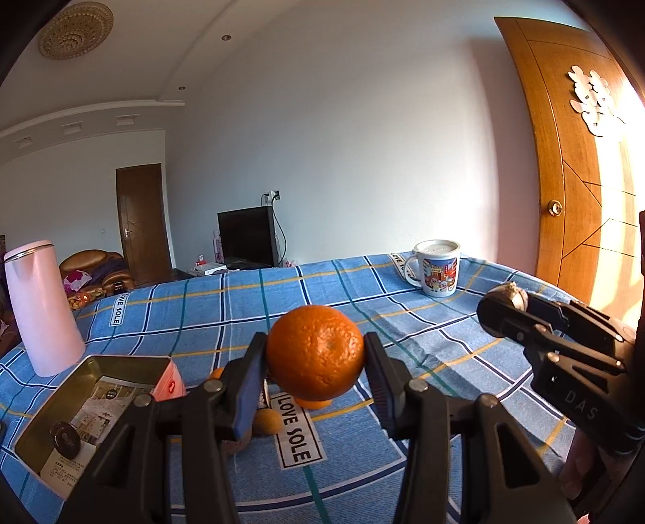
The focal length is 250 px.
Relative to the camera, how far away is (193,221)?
301.5 centimetres

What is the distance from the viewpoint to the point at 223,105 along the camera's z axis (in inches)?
79.48

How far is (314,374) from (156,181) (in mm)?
4768

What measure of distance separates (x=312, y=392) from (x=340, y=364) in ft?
0.06

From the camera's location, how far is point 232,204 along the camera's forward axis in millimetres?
2247

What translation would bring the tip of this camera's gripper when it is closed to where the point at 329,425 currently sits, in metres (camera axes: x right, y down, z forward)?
(0.013, 0.100, 0.063)

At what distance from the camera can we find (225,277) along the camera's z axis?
1.556 ft

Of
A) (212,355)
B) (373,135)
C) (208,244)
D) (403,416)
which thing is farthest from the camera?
(208,244)

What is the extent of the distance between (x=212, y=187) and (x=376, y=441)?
283.3 cm

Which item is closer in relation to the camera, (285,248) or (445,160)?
(445,160)

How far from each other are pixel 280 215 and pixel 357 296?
1.49m

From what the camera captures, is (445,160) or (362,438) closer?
(362,438)

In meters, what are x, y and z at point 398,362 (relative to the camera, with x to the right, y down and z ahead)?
(0.034, 0.035, 0.091)

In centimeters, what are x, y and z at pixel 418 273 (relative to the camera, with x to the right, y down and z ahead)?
(22.8, -0.5, 51.5)

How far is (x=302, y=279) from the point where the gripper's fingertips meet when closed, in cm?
35.9

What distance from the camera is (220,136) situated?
2152mm

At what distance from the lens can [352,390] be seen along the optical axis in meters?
0.24

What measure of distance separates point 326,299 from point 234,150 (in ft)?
7.13

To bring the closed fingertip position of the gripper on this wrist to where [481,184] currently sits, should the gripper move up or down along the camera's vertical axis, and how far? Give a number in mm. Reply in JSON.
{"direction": "up", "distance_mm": 458}

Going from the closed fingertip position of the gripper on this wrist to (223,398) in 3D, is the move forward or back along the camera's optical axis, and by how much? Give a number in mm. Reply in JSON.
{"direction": "back", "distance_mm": 60}

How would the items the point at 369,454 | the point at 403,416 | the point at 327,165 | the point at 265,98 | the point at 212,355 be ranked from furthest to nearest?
the point at 265,98
the point at 327,165
the point at 212,355
the point at 369,454
the point at 403,416

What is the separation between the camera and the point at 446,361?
251mm

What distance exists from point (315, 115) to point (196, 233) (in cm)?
237.4

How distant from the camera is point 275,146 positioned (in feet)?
5.53

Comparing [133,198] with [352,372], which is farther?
[133,198]

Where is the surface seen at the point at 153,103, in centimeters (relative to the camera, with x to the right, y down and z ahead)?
(-234.6, -249.0, 231.9)

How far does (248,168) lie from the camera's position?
6.443ft
